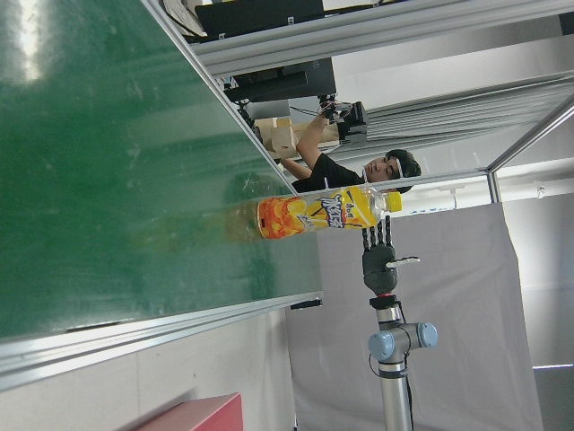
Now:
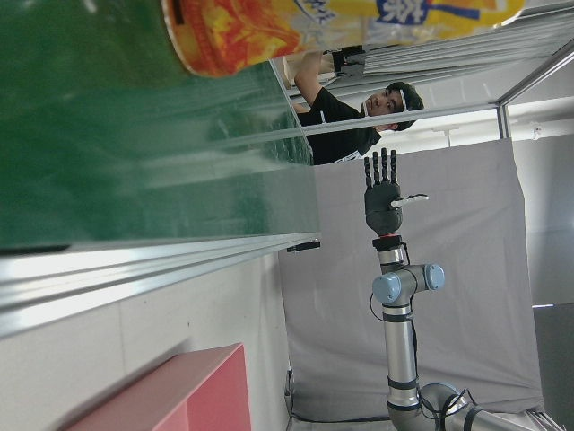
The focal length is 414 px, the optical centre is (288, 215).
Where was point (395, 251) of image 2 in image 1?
[392, 310]
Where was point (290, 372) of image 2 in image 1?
[295, 428]
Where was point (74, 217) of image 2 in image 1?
[124, 304]
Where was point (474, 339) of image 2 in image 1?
[476, 398]
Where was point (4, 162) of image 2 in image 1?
[97, 282]
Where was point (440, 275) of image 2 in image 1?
[433, 333]
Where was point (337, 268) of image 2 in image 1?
[341, 325]
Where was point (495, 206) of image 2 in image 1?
[490, 266]
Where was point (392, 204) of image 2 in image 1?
[387, 265]
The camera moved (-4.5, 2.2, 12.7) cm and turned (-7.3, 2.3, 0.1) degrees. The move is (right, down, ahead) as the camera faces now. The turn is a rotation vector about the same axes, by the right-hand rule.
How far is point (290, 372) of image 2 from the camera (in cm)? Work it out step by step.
Match in image 1: (295, 428)
Lens distortion: small
Corrected for the turn = (295, 428) rotated by (7.3, -2.3, -0.1) degrees = (279, 365)
Disparity in x = 279 - 290 = -11 px
Pixels from centre = 279 - 288 = -9 px
Depth = (focal length × move right - pixels from centre × move ahead) / disparity = (414 × (-4.5) - (-9) × 12.7) / (-11) = (-1863 - (-114.3)) / (-11) = -1748.7 / (-11) = 159.0 cm
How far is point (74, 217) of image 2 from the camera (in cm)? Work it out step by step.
Match in image 1: (124, 304)
Lens distortion: small
Corrected for the turn = (124, 304) rotated by (7.3, -2.3, -0.1) degrees = (108, 251)
Disparity in x = 108 - 74 = 34 px
Pixels from centre = 108 - 288 = -180 px
Depth = (focal length × move right - pixels from centre × move ahead) / disparity = (414 × (-4.5) - (-180) × 12.7) / 34 = (-1863 - (-2286)) / 34 = 423 / 34 = 12.4 cm
